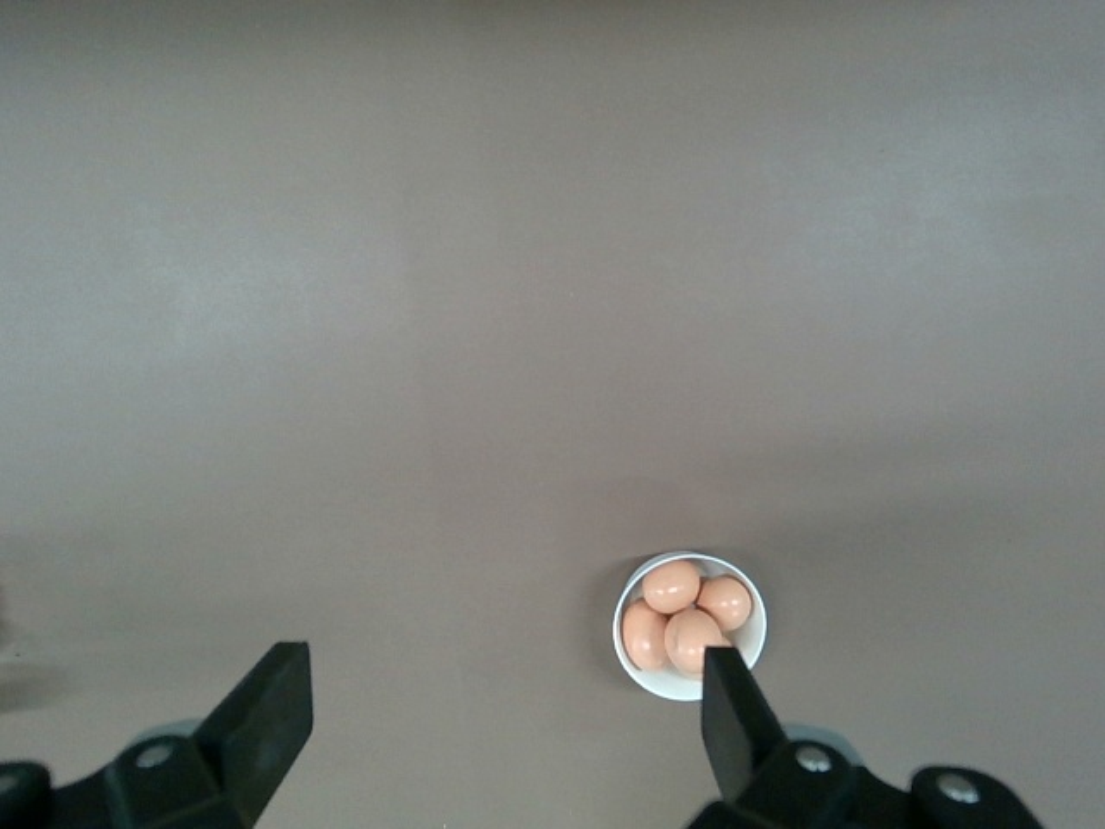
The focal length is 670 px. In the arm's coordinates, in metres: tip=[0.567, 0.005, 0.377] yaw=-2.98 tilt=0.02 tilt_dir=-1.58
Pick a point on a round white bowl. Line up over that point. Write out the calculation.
Round white bowl: at (665, 683)
Spot straight below the gripper: (536, 448)
Error right in the image ~ 0.098 m
Error up in the image ~ -0.179 m
Image right, in the arm's axes = (cos(yaw), sin(yaw)) = (cos(-2.98), sin(-2.98)) = (-0.987, -0.161)
Image up, in the arm's axes = (-sin(yaw), cos(yaw)) = (0.161, -0.987)
Move = error right * image right + error up * image up = 0.098 * (-0.987, -0.161) + (-0.179) * (0.161, -0.987) = (-0.126, 0.161) m
Target = tip + move = (0.567, 0.005) + (-0.126, 0.161) = (0.441, 0.166) m
Distance to move = sqrt((-0.126)**2 + 0.161**2) = 0.204 m
Lined up before moving (within 0.02 m)? 0.204 >= 0.02, so no
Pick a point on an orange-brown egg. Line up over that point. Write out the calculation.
Orange-brown egg: at (693, 631)
Spot straight below the gripper: (536, 448)
Error right in the image ~ 0.113 m
Error up in the image ~ -0.124 m
Image right, in the arm's axes = (cos(yaw), sin(yaw)) = (cos(-2.98), sin(-2.98)) = (-0.987, -0.161)
Image up, in the arm's axes = (-sin(yaw), cos(yaw)) = (0.161, -0.987)
Move = error right * image right + error up * image up = 0.113 * (-0.987, -0.161) + (-0.124) * (0.161, -0.987) = (-0.131, 0.104) m
Target = tip + move = (0.567, 0.005) + (-0.131, 0.104) = (0.436, 0.109) m
Distance to move = sqrt((-0.131)**2 + 0.104**2) = 0.167 m
Lined up before moving (within 0.02 m)? 0.167 >= 0.02, so no
